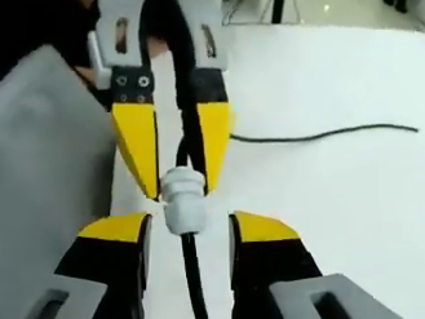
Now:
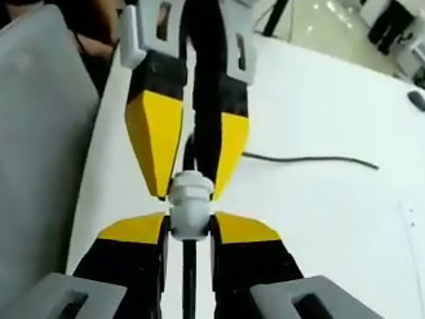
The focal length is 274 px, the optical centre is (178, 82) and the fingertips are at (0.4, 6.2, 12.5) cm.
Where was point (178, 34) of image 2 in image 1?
[139, 43]
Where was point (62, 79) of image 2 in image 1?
[75, 111]
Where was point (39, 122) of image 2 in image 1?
[60, 154]
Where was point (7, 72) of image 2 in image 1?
[18, 116]
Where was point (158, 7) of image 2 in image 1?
[114, 24]
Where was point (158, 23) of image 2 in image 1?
[117, 40]
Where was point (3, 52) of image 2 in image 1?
[9, 99]
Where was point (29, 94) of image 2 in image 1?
[46, 131]
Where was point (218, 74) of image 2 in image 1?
[189, 68]
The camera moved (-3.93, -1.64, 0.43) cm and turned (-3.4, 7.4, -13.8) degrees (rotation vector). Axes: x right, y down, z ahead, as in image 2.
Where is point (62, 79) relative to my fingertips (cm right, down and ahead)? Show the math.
Same point in image 1: (75, 111)
Lens distortion: small
Without the rotation = (75, 111) rotated by (3.4, -7.4, 13.8) degrees = (31, 65)
Parallax in x = 31 - 62 = -31 px
Pixels from centre = 31 - 178 = -147 px
Depth = (focal length * move right - pixels from centre * move ahead) / parallax = (274 * (-3.93) - (-147) * 0.43) / (-31) = (-1076.82 - (-63.21)) / (-31) = -1013.61 / (-31) = 32.7 cm
Right of the camera: about -14.8 cm
Down from the camera: about -0.4 cm
Offset = (right, down, depth) - fingertips = (-14.8, -0.4, 32.7) - (0.4, 6.2, 12.5) = (-15.2, -6.6, 20.2) cm
Between the fingers? no
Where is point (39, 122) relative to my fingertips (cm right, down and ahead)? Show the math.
Same point in image 1: (60, 154)
Lens distortion: large, but it mostly cancels out here
Without the rotation = (60, 154) rotated by (3.4, -7.4, 13.8) degrees = (4, 105)
Parallax in x = 4 - 39 = -35 px
Pixels from centre = 4 - 178 = -174 px
Depth = (focal length * move right - pixels from centre * move ahead) / parallax = (274 * (-3.93) - (-174) * 0.43) / (-35) = (-1076.82 - (-74.82)) / (-35) = -1002 / (-35) = 28.6 cm
Right of the camera: about -16.1 cm
Down from the camera: about 4.6 cm
Offset = (right, down, depth) - fingertips = (-16.1, 4.6, 28.6) - (0.4, 6.2, 12.5) = (-16.5, -1.6, 16.1) cm
Between the fingers? no
